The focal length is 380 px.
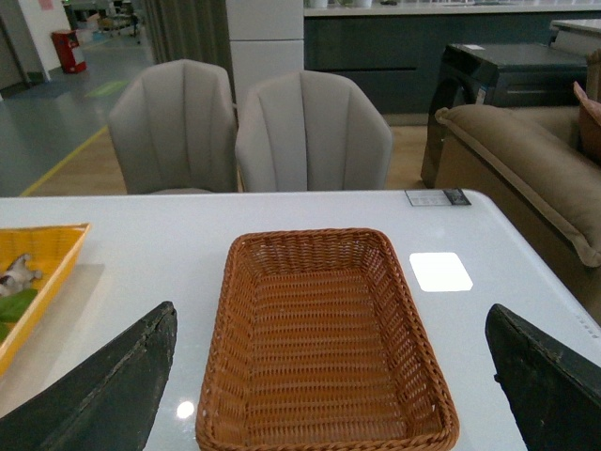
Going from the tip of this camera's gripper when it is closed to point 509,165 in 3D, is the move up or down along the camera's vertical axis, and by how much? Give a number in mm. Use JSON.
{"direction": "up", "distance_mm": 227}

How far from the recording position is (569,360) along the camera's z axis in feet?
0.250

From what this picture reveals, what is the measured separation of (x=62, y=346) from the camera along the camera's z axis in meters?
0.507

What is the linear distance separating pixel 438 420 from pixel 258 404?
189 mm

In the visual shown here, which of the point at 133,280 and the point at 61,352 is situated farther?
the point at 133,280

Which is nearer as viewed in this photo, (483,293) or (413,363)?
(413,363)

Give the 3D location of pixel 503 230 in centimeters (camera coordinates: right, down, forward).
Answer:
(40.5, 0.2, 73.8)

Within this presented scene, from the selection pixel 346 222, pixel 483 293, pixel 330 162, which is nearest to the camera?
pixel 483 293

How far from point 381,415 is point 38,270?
0.577 meters

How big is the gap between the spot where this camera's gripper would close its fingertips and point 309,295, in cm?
46.5

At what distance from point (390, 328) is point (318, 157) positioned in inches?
31.43

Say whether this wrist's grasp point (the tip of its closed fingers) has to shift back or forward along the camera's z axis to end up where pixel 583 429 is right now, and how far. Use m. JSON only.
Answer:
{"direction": "back", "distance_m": 0.030}

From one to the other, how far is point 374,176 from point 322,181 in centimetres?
17.6

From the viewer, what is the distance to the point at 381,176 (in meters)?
1.135

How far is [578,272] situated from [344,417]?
831 millimetres

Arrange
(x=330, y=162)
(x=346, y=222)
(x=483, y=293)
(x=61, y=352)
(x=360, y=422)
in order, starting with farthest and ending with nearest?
(x=330, y=162) → (x=346, y=222) → (x=483, y=293) → (x=61, y=352) → (x=360, y=422)

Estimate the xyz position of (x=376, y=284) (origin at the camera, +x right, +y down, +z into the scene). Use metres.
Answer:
(0.111, 0.080, 0.547)

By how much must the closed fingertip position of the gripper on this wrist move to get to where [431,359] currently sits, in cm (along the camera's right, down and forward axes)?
(13.3, 11.6, 29.8)

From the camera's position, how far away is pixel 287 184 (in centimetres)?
119.7

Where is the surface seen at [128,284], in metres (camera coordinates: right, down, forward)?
(-0.281, 0.089, 0.609)

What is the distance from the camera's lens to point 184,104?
1.358 m

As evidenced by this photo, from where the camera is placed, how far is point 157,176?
4.780 ft

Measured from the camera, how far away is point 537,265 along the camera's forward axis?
651 mm

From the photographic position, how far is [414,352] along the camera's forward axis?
417 millimetres

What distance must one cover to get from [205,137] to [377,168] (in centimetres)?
64.1

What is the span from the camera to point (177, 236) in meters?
0.719

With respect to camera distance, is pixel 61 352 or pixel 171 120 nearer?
pixel 61 352
